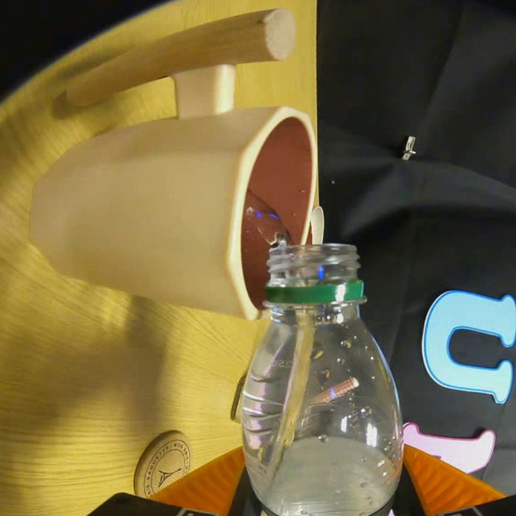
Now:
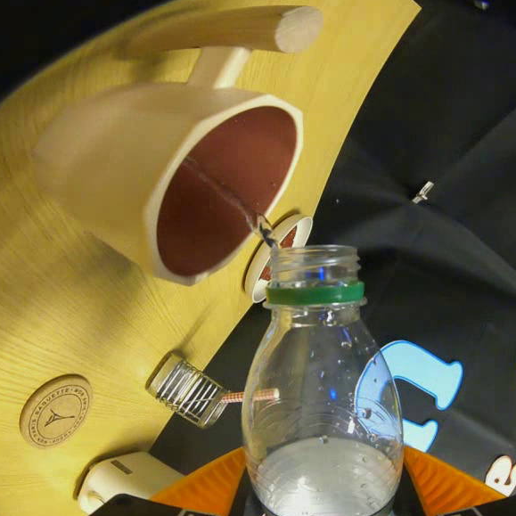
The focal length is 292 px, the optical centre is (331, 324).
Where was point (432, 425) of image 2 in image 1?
[506, 365]
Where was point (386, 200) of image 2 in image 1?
[378, 166]
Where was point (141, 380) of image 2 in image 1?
[225, 414]
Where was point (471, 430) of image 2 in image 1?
out of view
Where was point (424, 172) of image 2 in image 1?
[401, 129]
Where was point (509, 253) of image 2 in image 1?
[511, 178]
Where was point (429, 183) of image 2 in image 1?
[410, 138]
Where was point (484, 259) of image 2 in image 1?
[491, 191]
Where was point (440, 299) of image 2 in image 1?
[469, 242]
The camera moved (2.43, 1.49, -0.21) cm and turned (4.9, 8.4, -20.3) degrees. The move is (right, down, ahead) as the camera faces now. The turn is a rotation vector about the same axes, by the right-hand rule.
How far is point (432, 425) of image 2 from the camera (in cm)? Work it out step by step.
Match in image 1: (506, 365)
Lens distortion: too large to triangulate
Depth ≈ 73.3 cm
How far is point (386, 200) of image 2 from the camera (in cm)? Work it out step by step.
Match in image 1: (378, 166)
Lens distortion: too large to triangulate
Depth ≈ 95.5 cm
